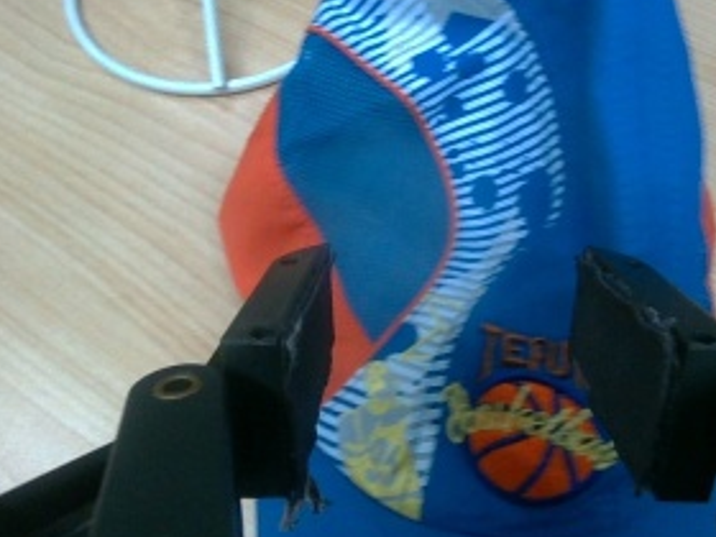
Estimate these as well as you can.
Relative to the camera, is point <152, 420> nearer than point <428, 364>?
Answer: Yes
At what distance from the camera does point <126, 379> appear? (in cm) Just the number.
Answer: 19.7
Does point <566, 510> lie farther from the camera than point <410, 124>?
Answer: No
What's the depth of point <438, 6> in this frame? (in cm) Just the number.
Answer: 17.7
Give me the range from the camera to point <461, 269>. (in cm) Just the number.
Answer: 16.9
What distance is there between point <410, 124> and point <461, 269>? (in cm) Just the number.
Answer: 5.2
